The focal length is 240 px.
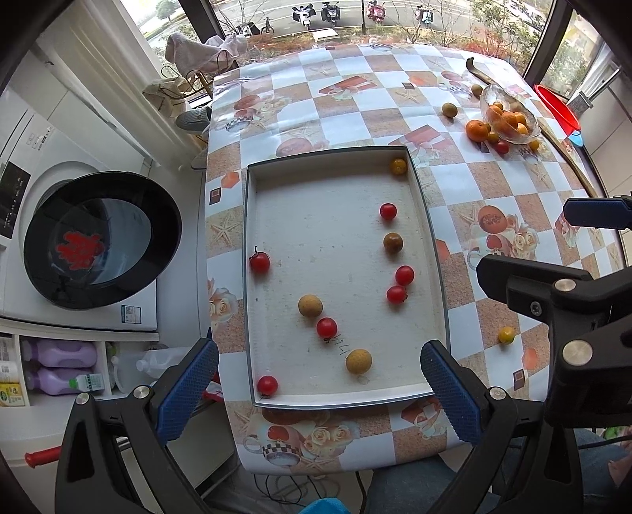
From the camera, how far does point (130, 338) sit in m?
0.706

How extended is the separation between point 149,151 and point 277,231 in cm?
103.7

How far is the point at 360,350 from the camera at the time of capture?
0.781 ft

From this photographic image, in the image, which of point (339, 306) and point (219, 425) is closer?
point (339, 306)

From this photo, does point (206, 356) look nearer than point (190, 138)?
Yes

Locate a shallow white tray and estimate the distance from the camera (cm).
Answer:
(253, 277), 28.0 cm

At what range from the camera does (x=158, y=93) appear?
0.519 meters

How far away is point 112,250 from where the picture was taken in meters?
0.635

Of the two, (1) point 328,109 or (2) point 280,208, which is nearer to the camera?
(2) point 280,208

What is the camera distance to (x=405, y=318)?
0.255 metres

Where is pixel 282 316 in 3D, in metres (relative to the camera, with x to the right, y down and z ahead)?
(-0.041, 0.053, 0.274)

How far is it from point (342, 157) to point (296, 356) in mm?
249

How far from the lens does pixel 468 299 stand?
0.253 metres

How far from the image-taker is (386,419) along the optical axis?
0.233 m

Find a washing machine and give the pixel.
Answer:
[59,222]

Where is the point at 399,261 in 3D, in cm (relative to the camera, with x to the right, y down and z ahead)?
(9.3, -0.9, 27.0)

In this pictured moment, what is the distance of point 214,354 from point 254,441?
0.744 feet

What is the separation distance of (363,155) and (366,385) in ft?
0.909

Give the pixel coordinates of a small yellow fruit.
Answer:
(506, 335)

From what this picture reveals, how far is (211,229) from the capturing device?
0.317 metres
